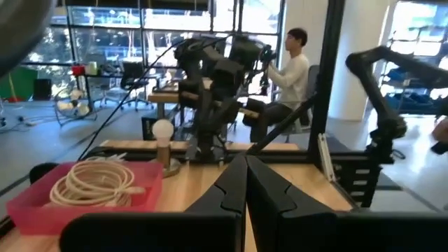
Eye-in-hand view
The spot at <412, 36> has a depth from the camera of 380cm.
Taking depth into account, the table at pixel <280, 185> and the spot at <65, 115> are 469cm apart.
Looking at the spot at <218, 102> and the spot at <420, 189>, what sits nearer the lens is the spot at <218, 102>.
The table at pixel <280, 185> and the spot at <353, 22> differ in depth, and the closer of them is the table at pixel <280, 185>.
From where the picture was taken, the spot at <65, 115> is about 386cm away.
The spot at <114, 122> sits 375cm from the camera.
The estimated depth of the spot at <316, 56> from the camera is 385cm.
